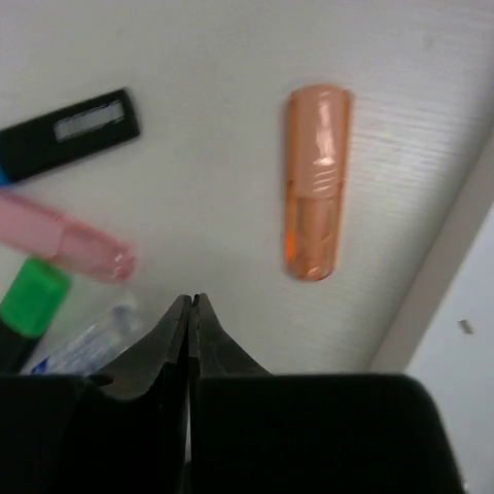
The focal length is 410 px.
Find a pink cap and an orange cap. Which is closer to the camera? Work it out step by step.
Pink cap: at (57, 239), depth ~ 19.9 cm
Orange cap: at (317, 180), depth ~ 17.5 cm
Depths: 17.5 < 19.9
Closer: orange cap
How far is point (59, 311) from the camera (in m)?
0.213
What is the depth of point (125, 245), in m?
0.202
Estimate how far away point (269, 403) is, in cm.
3.2
